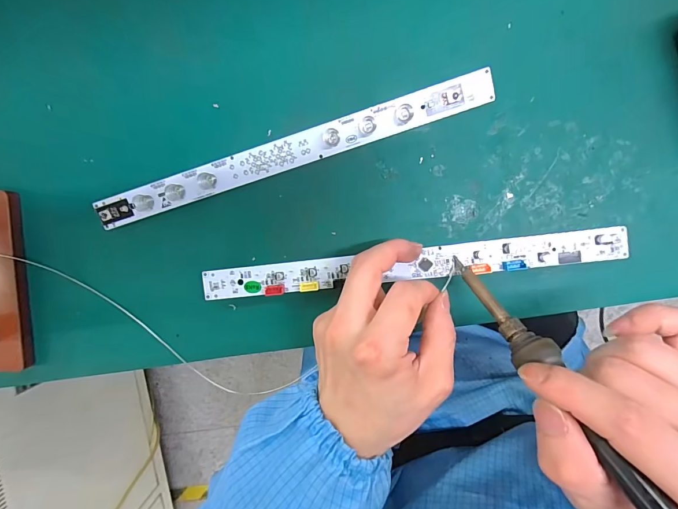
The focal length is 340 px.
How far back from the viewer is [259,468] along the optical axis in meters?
0.220

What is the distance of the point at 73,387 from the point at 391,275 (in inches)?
32.57

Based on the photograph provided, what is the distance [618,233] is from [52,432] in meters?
0.963

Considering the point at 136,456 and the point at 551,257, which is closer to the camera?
the point at 551,257

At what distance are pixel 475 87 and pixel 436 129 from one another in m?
0.035

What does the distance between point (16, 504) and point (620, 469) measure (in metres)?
0.911

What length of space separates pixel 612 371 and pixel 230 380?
1055 millimetres

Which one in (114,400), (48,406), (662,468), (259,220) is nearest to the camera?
(662,468)

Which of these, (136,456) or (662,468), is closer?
(662,468)

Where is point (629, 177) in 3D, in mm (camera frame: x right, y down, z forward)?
(197, -52, 232)

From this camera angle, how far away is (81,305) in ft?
0.890

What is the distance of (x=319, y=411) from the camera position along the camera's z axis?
0.699 ft

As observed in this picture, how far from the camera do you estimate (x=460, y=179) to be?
241 millimetres

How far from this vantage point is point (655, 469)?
0.133 meters

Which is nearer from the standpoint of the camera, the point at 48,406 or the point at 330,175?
the point at 330,175

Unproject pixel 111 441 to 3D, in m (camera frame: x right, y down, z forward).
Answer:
(-0.533, 0.436, 0.814)

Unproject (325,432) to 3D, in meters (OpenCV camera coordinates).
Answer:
(-0.008, 0.106, 0.205)

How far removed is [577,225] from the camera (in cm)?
23.7

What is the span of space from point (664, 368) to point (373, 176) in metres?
0.186

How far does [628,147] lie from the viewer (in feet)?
0.751

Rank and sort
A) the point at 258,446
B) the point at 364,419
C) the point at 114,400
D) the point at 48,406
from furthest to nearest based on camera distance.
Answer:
the point at 114,400 → the point at 48,406 → the point at 258,446 → the point at 364,419

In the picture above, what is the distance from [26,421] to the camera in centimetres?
65.4

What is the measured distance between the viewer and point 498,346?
401mm
